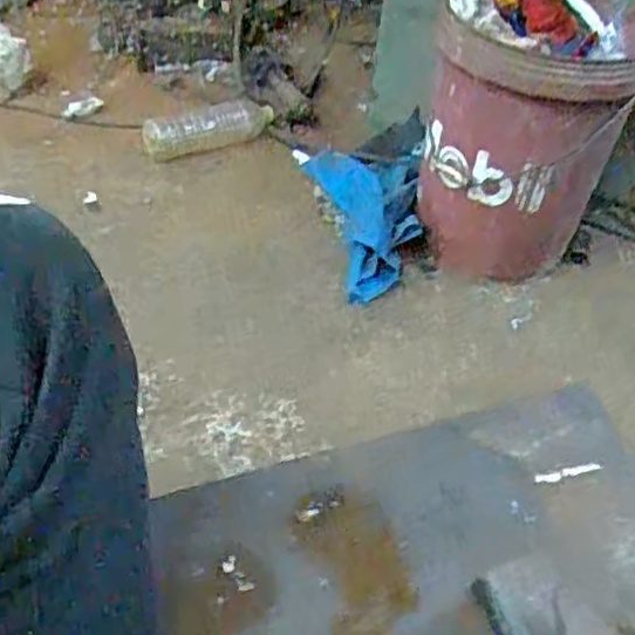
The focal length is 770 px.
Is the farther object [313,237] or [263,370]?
[313,237]

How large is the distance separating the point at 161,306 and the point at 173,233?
0.134 meters

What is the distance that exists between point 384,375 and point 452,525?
563 millimetres

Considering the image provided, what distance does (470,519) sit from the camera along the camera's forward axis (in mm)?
489

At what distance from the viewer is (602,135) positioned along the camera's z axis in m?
1.036

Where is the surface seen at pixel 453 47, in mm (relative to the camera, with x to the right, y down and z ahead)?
(176, -348, 990)

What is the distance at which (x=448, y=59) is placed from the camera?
3.363 ft

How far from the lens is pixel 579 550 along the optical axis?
0.481 m

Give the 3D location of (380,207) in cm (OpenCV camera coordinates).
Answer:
(10.4, -18.1, 126.9)

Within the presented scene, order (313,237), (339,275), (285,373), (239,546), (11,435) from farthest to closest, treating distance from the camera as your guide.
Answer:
(313,237) → (339,275) → (285,373) → (239,546) → (11,435)

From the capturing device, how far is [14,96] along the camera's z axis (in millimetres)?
1441

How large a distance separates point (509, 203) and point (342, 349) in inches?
12.71

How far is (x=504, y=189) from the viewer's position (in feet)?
3.541

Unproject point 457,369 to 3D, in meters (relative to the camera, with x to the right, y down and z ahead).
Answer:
(0.201, 0.075, 1.104)

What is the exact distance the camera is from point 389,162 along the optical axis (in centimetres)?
133.8

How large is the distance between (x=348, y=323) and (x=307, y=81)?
69.2 centimetres

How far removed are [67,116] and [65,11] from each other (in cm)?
21.9

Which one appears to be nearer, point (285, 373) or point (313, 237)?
point (285, 373)

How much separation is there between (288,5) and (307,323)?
0.947 m

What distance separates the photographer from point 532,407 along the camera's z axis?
550 mm

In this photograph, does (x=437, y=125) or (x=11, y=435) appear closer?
(x=11, y=435)

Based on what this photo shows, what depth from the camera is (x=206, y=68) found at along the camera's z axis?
1.543 meters

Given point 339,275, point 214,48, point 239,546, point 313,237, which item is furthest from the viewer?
point 214,48
